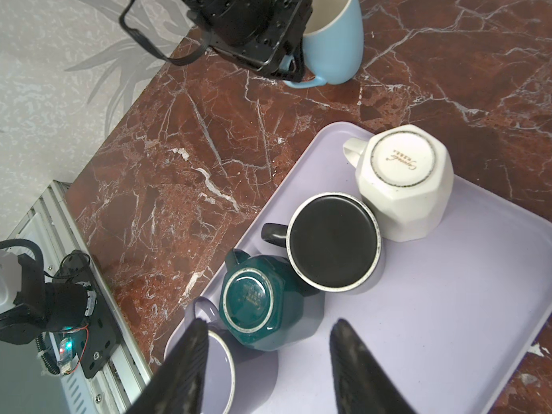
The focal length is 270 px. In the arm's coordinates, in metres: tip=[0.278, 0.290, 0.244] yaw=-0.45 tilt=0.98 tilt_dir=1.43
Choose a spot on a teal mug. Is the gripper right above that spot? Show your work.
Teal mug: at (271, 307)
Where the gripper would land: (353, 319)
Offset right in the image: about -0.046 m
Offset up in the image: about 0.011 m
Image right, in the arm's axes = (cos(yaw), sin(yaw)) = (cos(-0.45), sin(-0.45)) = (0.900, -0.435)
Image up, in the arm's axes = (-sin(yaw), cos(yaw)) = (0.435, 0.900)
Move = offset right * image right + offset up * image up = -0.046 * (0.900, -0.435) + 0.011 * (0.435, 0.900) = (-0.037, 0.030) m
Target = tip + move = (0.278, 0.290) + (-0.037, 0.030) = (0.241, 0.320) m
Length of the move = sqrt((-0.037)^2 + 0.030^2) = 0.048 m
Lined up (within 0.02 m)? 0.048 >= 0.02, so no
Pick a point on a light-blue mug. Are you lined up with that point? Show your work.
Light-blue mug: at (332, 39)
Where the gripper would land: (353, 319)
Offset right in the image: about 0.031 m, ignoring height (the point only appears left of the landing spot because of the viewpoint)
Offset up in the image: about 0.242 m
Image right, in the arm's axes = (cos(yaw), sin(yaw)) = (cos(-0.45), sin(-0.45)) = (0.900, -0.435)
Image up, in the arm's axes = (-sin(yaw), cos(yaw)) = (0.435, 0.900)
Move = offset right * image right + offset up * image up = 0.031 * (0.900, -0.435) + 0.242 * (0.435, 0.900) = (0.133, 0.204) m
Target = tip + move = (0.278, 0.290) + (0.133, 0.204) = (0.411, 0.494) m
Length of the move = sqrt(0.133^2 + 0.204^2) = 0.244 m
Lined up (within 0.02 m)? 0.244 >= 0.02, so no
